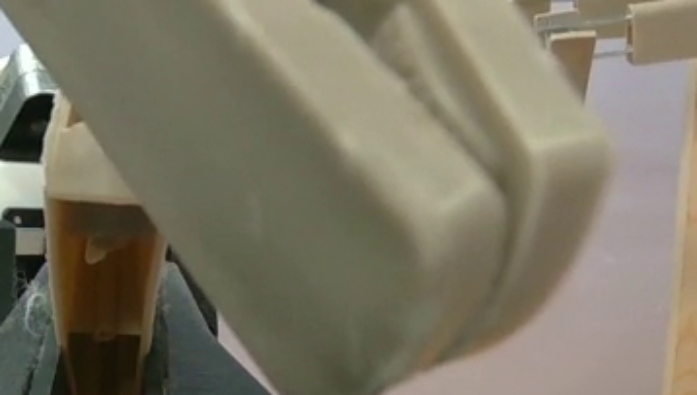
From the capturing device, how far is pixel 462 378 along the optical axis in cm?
83.3

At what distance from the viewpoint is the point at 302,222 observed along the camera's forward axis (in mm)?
68

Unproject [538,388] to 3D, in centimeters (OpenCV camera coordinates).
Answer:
(16.9, 17.7, 84.4)

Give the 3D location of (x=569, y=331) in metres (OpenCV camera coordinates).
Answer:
(0.192, 0.121, 0.827)

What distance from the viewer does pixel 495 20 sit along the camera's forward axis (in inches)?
2.75

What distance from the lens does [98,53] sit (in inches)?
2.95

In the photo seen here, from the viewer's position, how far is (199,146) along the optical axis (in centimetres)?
7.1

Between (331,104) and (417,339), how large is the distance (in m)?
0.019

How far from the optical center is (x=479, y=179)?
0.066m

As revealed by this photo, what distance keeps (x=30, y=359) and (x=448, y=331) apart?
0.051 m

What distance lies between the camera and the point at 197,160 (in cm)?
7.2

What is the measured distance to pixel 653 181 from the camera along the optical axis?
787 mm

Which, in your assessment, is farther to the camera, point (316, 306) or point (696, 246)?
point (696, 246)

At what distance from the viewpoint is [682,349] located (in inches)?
23.58

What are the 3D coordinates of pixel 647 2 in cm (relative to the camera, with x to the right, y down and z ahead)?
(14.2, -9.6, 45.2)

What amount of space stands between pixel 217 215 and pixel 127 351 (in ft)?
0.146

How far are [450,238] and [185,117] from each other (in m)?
0.024

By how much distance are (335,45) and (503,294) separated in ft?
0.078

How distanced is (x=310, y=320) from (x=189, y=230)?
0.047 feet

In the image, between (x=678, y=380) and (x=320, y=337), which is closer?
(x=320, y=337)
